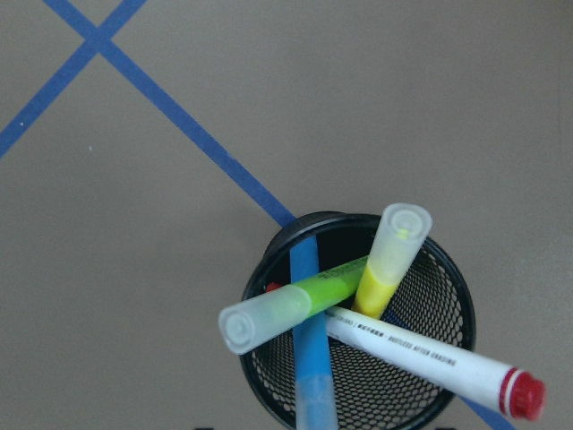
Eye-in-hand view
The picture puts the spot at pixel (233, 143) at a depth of 247 mm.
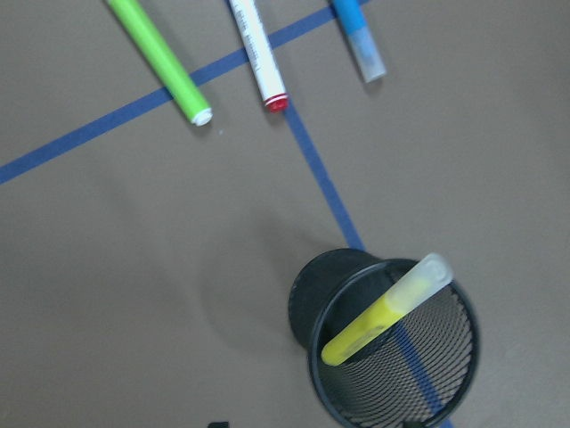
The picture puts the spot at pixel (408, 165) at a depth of 306 mm.
